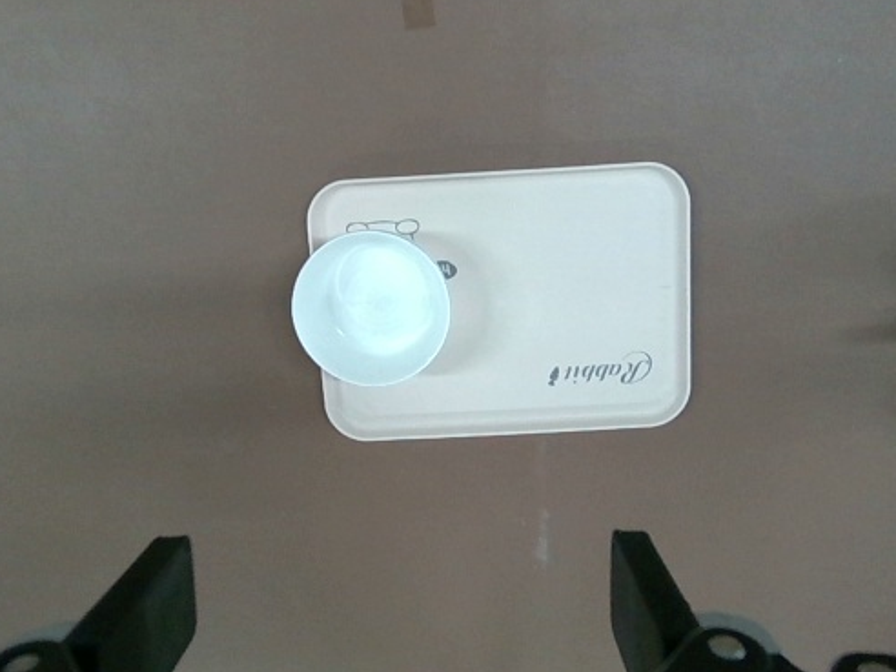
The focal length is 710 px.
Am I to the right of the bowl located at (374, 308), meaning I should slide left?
Yes
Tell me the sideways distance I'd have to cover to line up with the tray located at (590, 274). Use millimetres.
125 millimetres right.
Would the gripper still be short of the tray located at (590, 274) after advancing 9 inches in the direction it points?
Yes
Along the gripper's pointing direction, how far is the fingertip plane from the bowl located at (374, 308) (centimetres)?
Roughly 41 centimetres.
